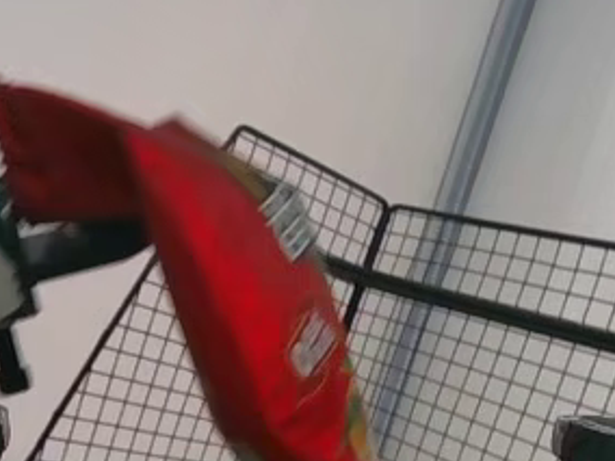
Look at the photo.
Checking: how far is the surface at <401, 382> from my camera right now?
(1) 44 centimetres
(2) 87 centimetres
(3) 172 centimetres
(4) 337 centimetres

(2) 87 centimetres

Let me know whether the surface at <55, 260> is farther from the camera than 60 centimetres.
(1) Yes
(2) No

(2) No

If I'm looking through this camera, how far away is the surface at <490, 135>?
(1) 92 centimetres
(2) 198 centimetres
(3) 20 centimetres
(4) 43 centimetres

(1) 92 centimetres

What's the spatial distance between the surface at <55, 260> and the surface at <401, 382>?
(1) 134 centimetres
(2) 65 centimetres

(2) 65 centimetres

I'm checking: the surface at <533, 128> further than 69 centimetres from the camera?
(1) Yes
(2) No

(1) Yes

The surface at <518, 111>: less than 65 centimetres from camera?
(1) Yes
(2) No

(2) No

